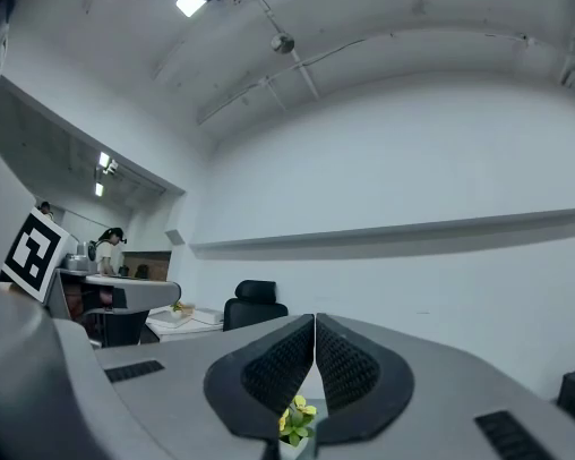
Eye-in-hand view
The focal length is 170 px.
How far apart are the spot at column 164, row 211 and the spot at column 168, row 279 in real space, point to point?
178 cm
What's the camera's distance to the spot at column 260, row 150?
186 cm
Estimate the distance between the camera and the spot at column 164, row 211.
318 cm
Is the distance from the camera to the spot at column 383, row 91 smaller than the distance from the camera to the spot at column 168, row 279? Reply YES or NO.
YES
